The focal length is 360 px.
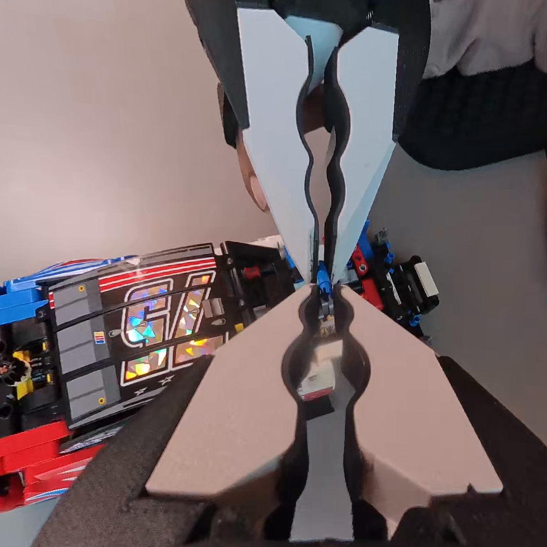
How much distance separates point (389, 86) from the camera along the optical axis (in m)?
0.154

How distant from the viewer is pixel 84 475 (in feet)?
0.223

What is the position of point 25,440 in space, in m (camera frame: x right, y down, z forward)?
(-0.113, 0.080, 0.180)

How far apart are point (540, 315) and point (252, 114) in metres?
0.253

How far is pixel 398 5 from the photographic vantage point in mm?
155

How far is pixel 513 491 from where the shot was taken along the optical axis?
54mm

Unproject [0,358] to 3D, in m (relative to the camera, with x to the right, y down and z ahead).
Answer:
(-0.130, 0.044, 0.197)

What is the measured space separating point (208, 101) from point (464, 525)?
13.67 inches

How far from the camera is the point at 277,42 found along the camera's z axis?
0.491ft

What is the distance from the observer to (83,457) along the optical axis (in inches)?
6.94

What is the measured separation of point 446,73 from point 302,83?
0.830 ft

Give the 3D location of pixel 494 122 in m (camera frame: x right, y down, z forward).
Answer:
(0.191, -0.127, 0.305)

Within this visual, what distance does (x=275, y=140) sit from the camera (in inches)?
5.89

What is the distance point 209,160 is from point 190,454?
0.890 ft

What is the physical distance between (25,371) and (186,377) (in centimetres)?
14.1

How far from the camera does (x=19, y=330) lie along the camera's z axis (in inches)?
8.00

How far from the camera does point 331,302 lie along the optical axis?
143 mm
